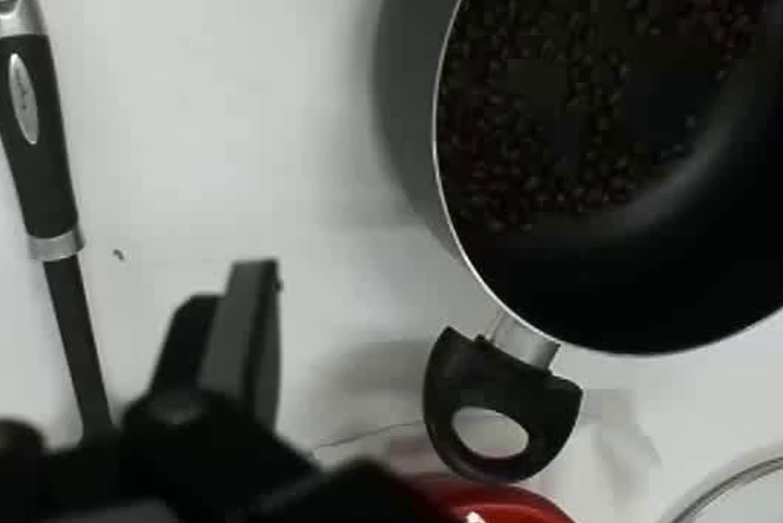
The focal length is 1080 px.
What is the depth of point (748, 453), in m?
0.652
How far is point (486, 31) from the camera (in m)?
0.510
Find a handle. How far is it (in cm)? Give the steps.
Location: (480, 377)
Edges: (424, 382), (560, 450)
Apparent span = sqrt((560 - 424)**2 + (450 - 382)**2) = 152 px
True span ~ 7.4 cm
Distance from the camera = focal length * true span / apparent span = 1080 * 7.4 / 152 = 52.6 cm
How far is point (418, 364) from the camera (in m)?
0.564
